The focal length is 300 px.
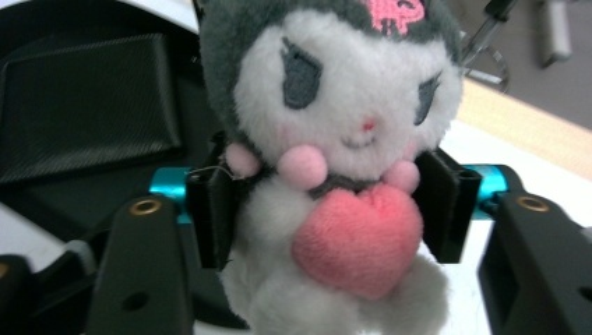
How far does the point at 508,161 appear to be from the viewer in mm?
233

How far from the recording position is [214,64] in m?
0.080

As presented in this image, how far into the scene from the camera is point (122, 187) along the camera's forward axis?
0.633 ft

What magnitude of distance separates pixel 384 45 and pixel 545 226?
54mm

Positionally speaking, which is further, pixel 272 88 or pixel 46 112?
pixel 46 112

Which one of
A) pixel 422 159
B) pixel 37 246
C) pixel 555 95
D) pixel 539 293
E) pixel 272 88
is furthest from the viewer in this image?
pixel 555 95

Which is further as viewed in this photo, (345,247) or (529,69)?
(529,69)

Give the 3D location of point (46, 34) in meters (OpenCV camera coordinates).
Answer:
(-0.195, -0.104, 0.237)

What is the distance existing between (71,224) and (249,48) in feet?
0.574

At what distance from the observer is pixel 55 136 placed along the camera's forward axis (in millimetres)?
190

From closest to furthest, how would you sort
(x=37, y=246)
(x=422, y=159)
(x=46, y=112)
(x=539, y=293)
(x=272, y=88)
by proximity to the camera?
(x=539, y=293)
(x=272, y=88)
(x=422, y=159)
(x=37, y=246)
(x=46, y=112)

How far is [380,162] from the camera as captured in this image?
8.5cm

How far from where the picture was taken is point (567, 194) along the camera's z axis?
22.5cm

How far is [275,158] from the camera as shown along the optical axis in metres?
0.082

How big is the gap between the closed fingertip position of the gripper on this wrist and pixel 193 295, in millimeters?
109

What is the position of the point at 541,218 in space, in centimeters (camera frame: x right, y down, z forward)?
(5.5, 1.1, 6.7)

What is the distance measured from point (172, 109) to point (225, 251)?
0.148 m

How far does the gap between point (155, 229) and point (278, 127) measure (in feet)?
0.123

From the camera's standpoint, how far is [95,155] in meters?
0.189

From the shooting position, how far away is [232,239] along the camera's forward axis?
9.0cm

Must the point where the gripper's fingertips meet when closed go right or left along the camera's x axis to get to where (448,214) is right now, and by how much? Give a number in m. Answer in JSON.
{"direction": "right", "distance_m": 0.035}

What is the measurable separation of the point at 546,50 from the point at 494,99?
4.524 ft

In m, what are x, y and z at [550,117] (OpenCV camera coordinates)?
(0.244, -0.047, 0.287)

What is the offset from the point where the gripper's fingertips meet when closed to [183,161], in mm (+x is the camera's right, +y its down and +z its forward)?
(-85, -10, 93)

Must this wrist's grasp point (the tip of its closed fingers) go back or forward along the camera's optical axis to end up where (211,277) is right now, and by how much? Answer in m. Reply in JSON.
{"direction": "forward", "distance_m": 0.063}

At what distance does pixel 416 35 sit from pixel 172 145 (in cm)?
16.2

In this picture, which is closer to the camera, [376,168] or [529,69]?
[376,168]
